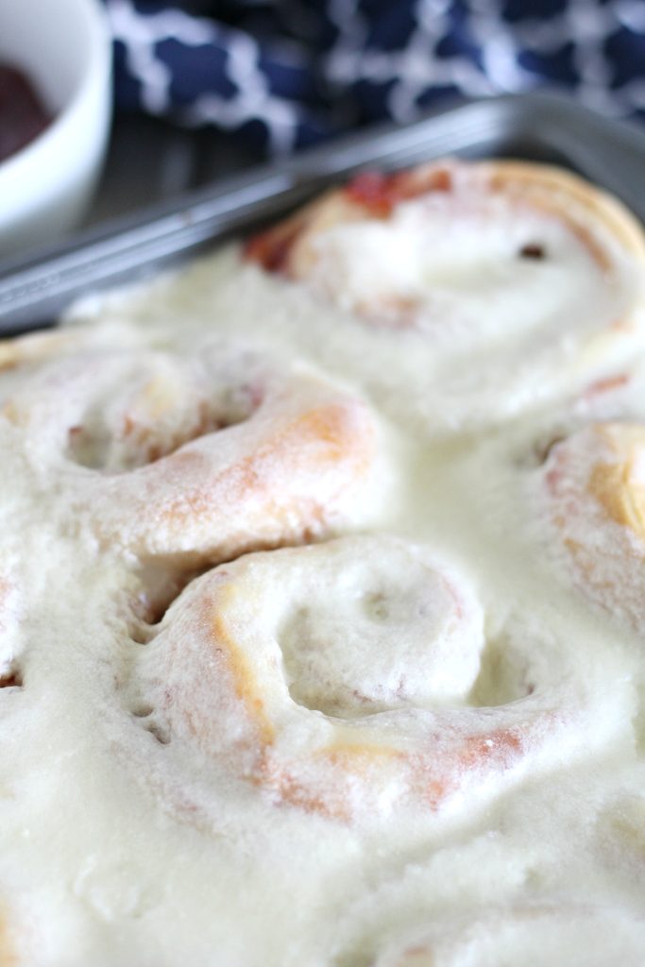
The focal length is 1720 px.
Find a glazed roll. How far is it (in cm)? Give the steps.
Pixel: (354, 686)
Edges: (142, 651), (613, 721)
Apparent size = sqrt((613 - 142)^2 + (721 - 651)^2) = 476 px
Actual size: about 8.0 cm
Distance from the camera = focal length * actual size / apparent size = 1720 * 8.0 / 476 = 28.9 cm
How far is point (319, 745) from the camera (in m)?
0.27
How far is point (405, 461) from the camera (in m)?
0.34
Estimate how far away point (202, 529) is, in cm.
30.5
